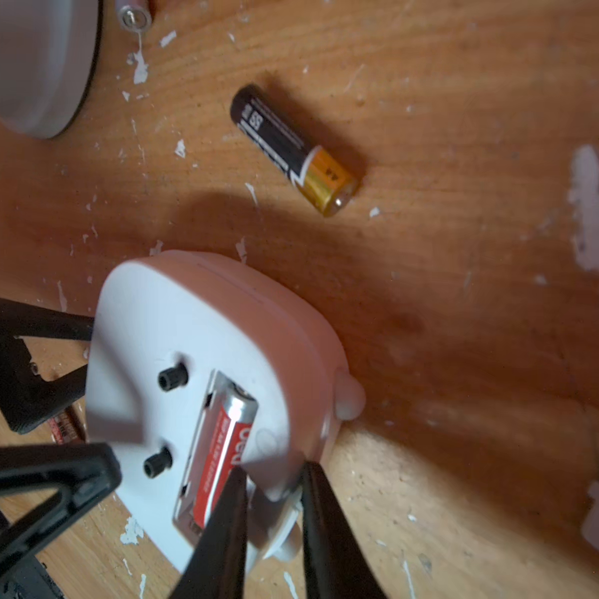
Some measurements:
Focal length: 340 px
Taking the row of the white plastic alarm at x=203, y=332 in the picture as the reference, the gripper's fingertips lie below it.
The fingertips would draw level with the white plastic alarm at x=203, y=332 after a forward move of 2.0cm.
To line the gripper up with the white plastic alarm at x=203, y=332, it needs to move 2.3cm to the left.
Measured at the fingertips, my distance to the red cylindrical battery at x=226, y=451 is 1.7cm.
